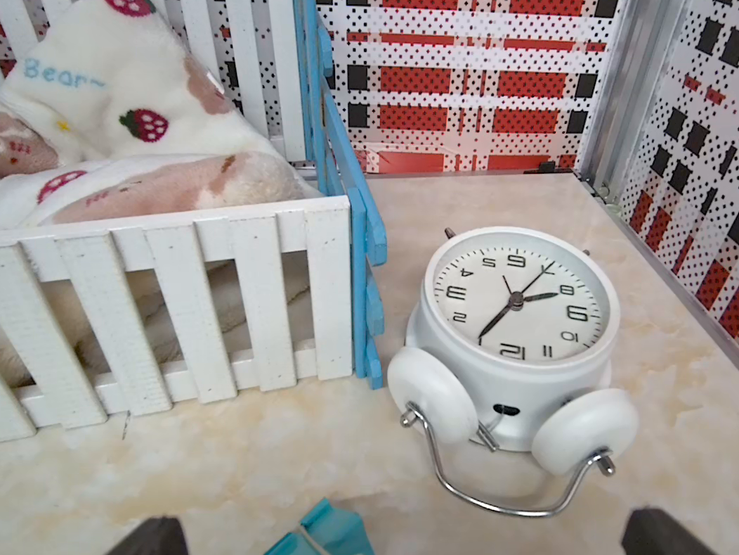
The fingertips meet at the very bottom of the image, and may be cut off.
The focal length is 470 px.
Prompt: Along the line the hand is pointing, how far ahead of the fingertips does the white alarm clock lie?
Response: roughly 0.113 metres

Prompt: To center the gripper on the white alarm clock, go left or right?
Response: right

